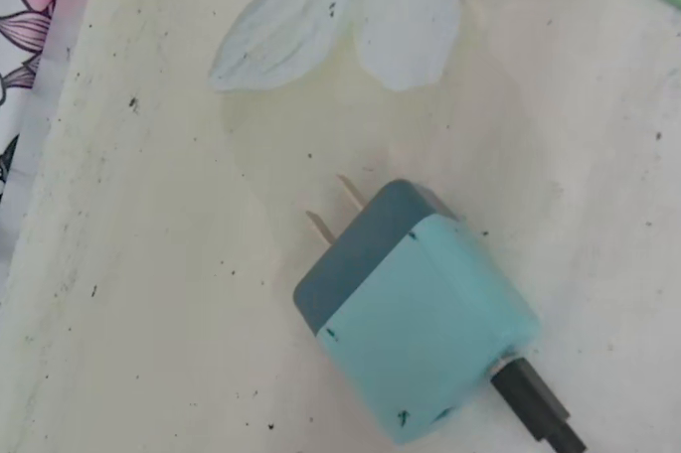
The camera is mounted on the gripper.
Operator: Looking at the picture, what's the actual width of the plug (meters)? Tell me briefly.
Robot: 0.043 m, roughly.
